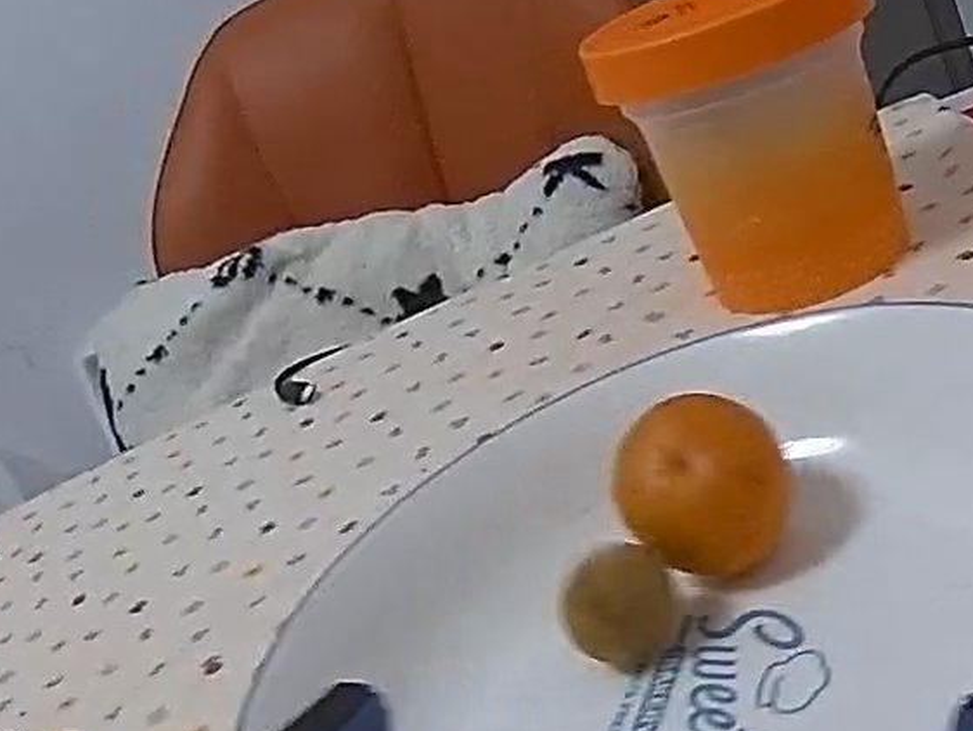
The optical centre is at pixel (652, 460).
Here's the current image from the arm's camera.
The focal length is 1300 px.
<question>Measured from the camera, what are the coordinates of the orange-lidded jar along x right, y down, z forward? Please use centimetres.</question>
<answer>(3.4, -9.0, 41.4)</answer>
